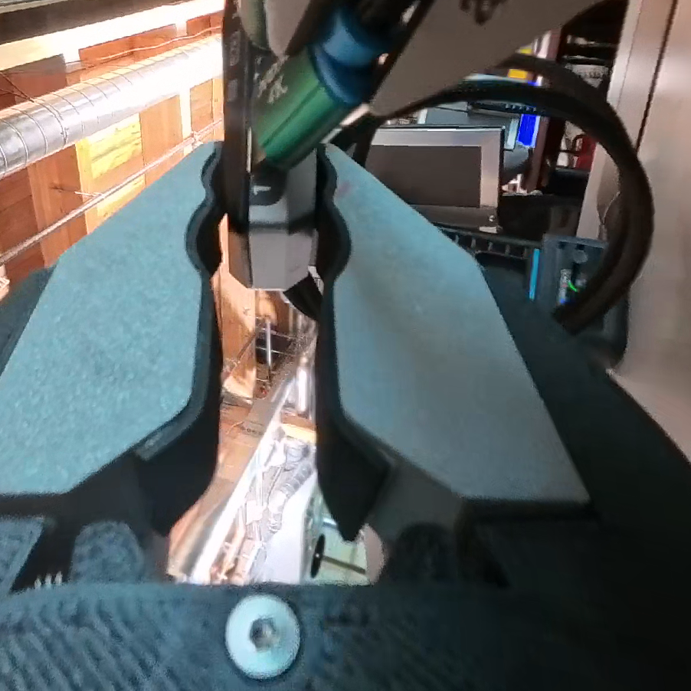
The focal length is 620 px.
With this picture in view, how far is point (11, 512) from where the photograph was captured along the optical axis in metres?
0.064

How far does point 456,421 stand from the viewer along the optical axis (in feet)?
0.255

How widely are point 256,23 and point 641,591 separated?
81 mm

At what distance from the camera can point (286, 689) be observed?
0.054 metres

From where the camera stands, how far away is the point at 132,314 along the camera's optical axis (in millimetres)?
84

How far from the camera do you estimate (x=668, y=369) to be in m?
0.313

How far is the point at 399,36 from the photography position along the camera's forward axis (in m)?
0.070

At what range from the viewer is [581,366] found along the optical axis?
0.085 m

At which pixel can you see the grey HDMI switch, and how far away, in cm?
(275, 239), 11.1 cm

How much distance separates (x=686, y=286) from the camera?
298mm

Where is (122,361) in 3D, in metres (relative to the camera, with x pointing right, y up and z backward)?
(-0.029, -0.002, -0.079)

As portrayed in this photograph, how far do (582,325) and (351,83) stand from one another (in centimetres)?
13.6

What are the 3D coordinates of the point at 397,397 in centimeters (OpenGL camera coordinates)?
(0.5, -0.5, -7.9)
